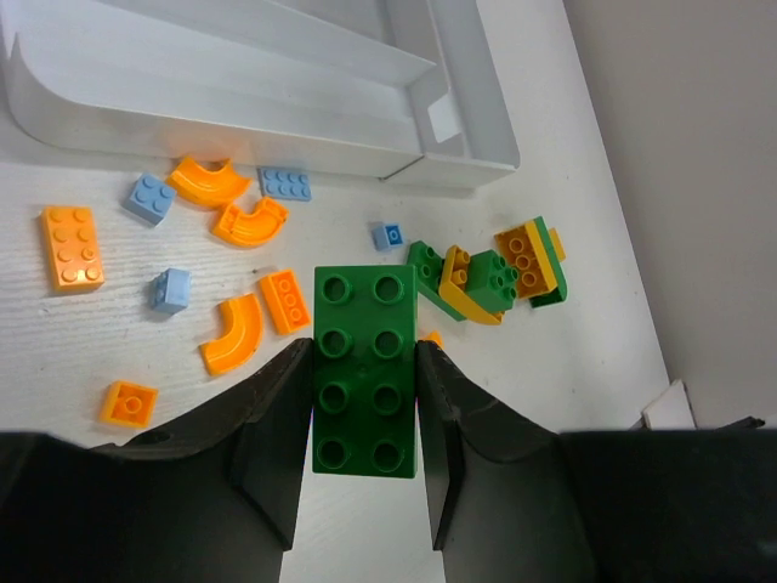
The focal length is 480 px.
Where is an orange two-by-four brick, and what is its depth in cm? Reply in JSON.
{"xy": [69, 248], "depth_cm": 18.2}
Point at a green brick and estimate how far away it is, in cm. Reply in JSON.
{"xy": [366, 369], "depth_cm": 13.8}
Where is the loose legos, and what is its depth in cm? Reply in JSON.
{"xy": [248, 222], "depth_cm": 24.5}
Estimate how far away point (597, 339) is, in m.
0.541
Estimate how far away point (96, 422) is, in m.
0.183
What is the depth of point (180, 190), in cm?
22.4
